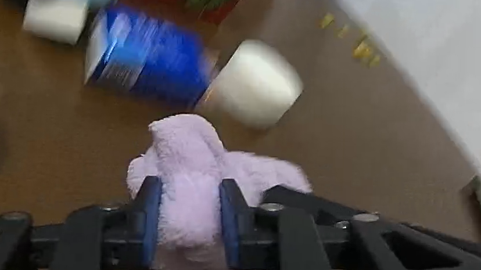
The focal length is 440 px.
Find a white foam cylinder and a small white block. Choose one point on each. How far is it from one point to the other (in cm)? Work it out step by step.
White foam cylinder: pixel (258, 83), depth ~ 30.7 cm
Small white block: pixel (54, 16), depth ~ 24.6 cm
Difference across the image ~ 13.4 cm
Depth difference = 30.7 - 24.6 = 6.1 cm
Distance = sqrt(difference across the image**2 + depth difference**2) = sqrt(13.4**2 + 6.1**2) = 14.7 cm
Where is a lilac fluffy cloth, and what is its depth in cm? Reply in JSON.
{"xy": [188, 158], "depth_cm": 15.0}
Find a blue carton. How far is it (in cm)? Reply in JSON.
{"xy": [147, 60], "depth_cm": 25.3}
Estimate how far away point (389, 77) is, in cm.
65.5
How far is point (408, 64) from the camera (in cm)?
75.7
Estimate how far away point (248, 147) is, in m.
0.29
